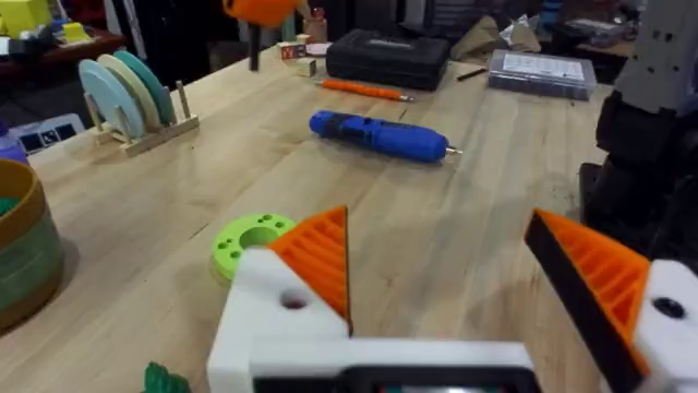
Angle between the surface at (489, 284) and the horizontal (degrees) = 0
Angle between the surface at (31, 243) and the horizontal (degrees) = 82
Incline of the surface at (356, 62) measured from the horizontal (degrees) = 89
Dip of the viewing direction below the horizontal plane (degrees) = 35
